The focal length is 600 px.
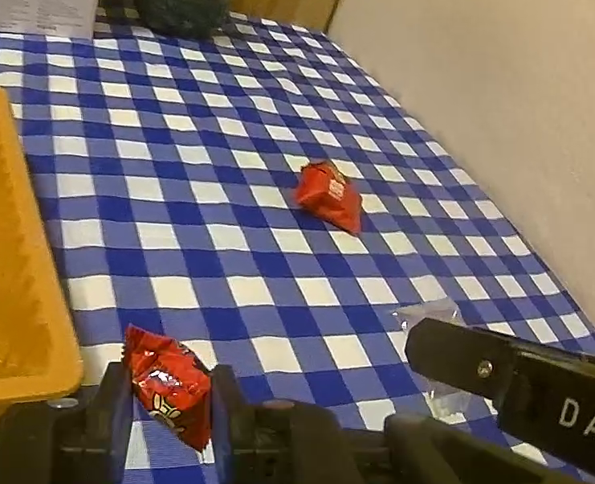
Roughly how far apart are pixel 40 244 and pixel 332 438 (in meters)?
0.240

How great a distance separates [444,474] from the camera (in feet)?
0.260

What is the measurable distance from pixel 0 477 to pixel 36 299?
21.2 cm

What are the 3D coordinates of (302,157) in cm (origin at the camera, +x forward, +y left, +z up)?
(58.7, -0.6, 8.2)

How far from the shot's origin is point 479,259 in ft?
1.852

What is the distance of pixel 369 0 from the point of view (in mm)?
852

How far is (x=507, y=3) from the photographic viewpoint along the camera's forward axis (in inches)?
25.13

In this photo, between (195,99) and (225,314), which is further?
(195,99)

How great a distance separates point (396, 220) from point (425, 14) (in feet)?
1.165

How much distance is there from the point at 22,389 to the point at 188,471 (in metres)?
0.106

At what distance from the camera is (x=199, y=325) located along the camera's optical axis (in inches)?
14.56

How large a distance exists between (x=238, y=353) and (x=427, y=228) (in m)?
0.275

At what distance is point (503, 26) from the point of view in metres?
0.646

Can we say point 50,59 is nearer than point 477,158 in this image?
Yes

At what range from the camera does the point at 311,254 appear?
0.471 metres

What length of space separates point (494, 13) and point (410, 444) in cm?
68.0

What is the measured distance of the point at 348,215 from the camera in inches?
20.03

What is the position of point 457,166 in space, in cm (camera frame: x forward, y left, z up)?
(70.4, -19.5, 8.9)

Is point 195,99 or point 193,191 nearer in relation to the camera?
point 193,191

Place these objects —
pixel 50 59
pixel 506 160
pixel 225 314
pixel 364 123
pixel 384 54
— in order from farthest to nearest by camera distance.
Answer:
pixel 384 54 > pixel 364 123 > pixel 506 160 > pixel 50 59 > pixel 225 314

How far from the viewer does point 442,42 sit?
2.414ft

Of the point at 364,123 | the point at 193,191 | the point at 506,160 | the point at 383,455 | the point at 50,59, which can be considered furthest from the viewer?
the point at 364,123

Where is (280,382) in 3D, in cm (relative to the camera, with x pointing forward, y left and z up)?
(35.9, 0.9, -8.5)
